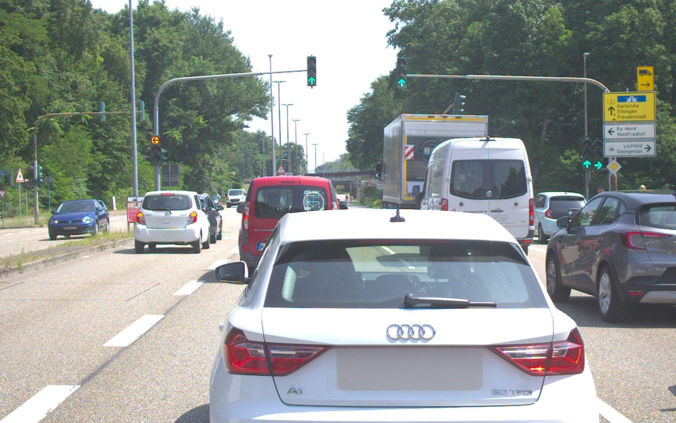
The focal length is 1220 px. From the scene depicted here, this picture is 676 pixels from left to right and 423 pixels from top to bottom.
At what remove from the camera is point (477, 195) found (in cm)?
2454

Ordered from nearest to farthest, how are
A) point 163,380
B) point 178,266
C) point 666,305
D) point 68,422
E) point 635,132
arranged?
1. point 68,422
2. point 163,380
3. point 666,305
4. point 178,266
5. point 635,132

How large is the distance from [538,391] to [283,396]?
103cm

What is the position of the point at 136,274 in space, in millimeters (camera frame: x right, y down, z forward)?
(-3641, 1130, 22036)

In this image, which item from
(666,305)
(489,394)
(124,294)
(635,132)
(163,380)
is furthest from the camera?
(635,132)

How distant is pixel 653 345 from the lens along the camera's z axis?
40.1 feet

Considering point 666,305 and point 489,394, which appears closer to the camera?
point 489,394

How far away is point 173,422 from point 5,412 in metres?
1.20

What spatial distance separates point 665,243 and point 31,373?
7.19m

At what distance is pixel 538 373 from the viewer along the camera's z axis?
4.96m

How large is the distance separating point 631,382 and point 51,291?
10.7 meters

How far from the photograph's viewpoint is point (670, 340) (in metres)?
12.6

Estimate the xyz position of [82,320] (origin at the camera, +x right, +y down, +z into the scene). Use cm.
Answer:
(-300, 127, 1431)

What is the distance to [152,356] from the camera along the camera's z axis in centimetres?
1117

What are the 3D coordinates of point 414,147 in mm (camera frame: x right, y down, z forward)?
(2254, -1887, 35861)

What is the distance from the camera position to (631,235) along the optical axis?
13846mm

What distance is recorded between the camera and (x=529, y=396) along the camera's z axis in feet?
16.2

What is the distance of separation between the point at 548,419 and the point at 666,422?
3.49 metres

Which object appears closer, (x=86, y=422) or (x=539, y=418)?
(x=539, y=418)

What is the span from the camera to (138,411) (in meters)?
8.45

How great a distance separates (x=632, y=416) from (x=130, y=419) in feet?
11.1

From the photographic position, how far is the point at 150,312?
15176 millimetres

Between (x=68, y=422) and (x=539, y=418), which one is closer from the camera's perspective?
(x=539, y=418)
